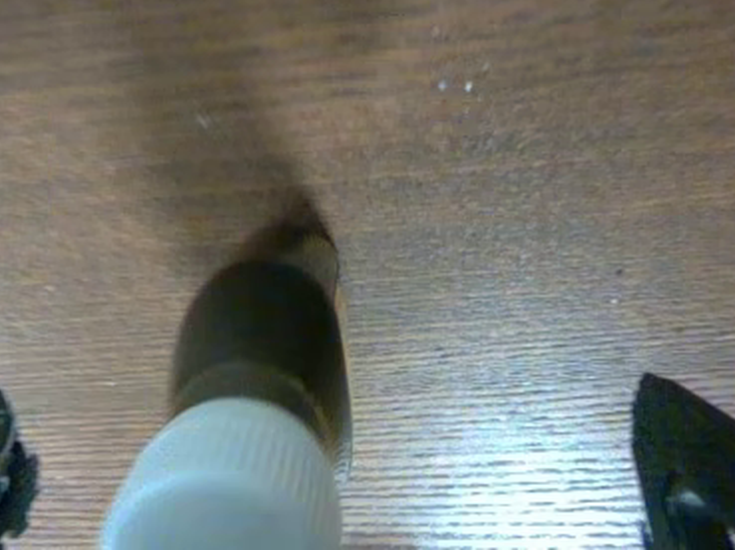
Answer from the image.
[request] Tell me the sideways offset of the white cap at (230,489) relative to the end effector. (Unit: mm)
[reply] left by 7
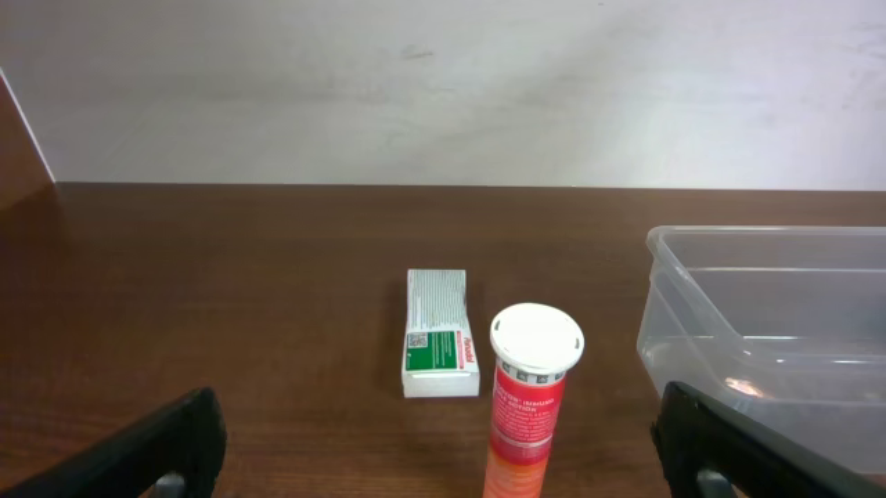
[request] Tell me the sideways offset of the white cap at (536,332) relative to the end effector. (Unit: mm)
[reply] right by 34
